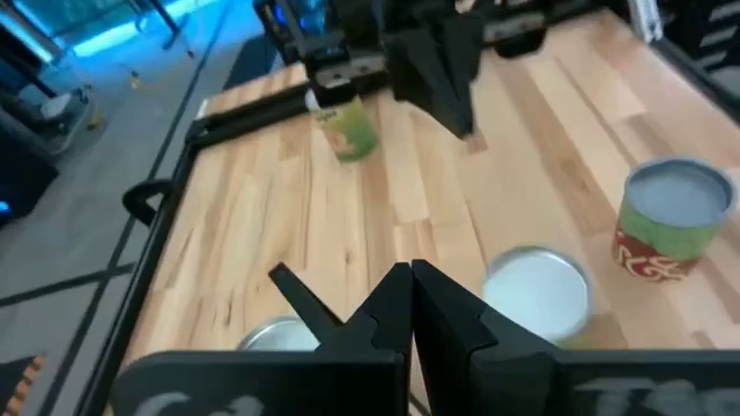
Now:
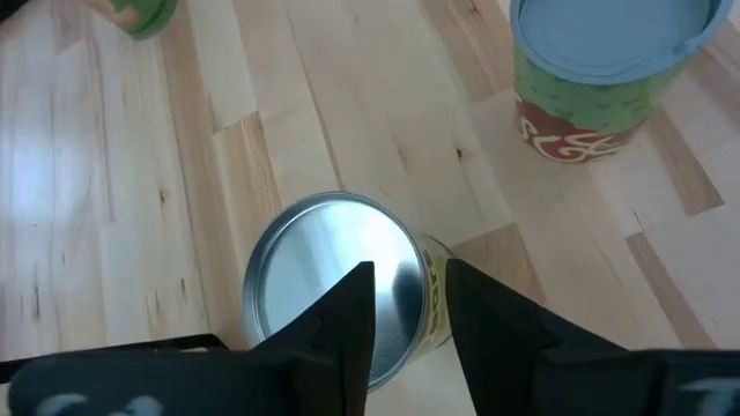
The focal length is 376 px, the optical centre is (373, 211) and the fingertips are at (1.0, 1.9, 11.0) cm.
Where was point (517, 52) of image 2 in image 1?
[626, 205]
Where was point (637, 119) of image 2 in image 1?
[694, 253]
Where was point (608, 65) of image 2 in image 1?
[676, 219]
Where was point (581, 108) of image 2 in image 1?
[661, 239]
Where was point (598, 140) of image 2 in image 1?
[670, 264]
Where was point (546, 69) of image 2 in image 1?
[643, 214]
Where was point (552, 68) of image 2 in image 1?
[646, 214]
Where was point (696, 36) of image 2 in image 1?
[722, 212]
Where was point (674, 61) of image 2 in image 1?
[711, 221]
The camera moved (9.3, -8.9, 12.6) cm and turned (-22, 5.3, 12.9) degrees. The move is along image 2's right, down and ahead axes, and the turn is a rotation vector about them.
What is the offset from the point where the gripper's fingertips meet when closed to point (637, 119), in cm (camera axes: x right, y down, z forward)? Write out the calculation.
In image 1: (694, 253)
Lens distortion: small
With the camera's turn undone = (694, 253) rotated by (22, -5.3, -12.9) degrees = (642, 39)
Disparity in y = 39 - 119 = -80 px
Pixels from centre = 39 - 211 = -172 px
Depth = (focal length · move down - pixels from centre · move ahead) / disparity = (376 · (-8.9) - (-172) · 12.6) / (-80) = (-3346.4 - (-2167.2)) / (-80) = -1179.2 / (-80) = 14.7 cm
Right of the camera = (x - centre x) · depth / focal length = (637 - 373) · 14.7 / 376 = 10.3 cm
Down from the camera = (y - centre y) · depth / focal length = (119 - 211) · 14.7 / 376 = -3.6 cm
From the fingertips = (right, down, depth) - fingertips = (10.3, -3.6, 14.7) - (1.0, 1.9, 11.0) = (9.3, -5.5, 3.7) cm
If I closed now, would that point be between the fingertips? no
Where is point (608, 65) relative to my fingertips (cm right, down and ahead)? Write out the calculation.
In image 1: (676, 219)
Lens distortion: small
With the camera's turn undone = (676, 219) rotated by (22, -5.3, -12.9) degrees = (627, 5)
Disparity in y = 5 - 65 = -60 px
Pixels from centre = 5 - 211 = -206 px
Depth = (focal length · move down - pixels from centre · move ahead) / disparity = (376 · (-8.9) - (-206) · 12.6) / (-60) = (-3346.4 - (-2595.6)) / (-60) = -750.8 / (-60) = 12.5 cm
Right of the camera = (x - centre x) · depth / focal length = (608 - 373) · 12.5 / 376 = 7.8 cm
Down from the camera = (y - centre y) · depth / focal length = (65 - 211) · 12.5 / 376 = -4.9 cm
From the fingertips = (right, down, depth) - fingertips = (7.8, -4.9, 12.5) - (1.0, 1.9, 11.0) = (6.8, -6.8, 1.5) cm
If I closed now, would that point be between the fingertips? no
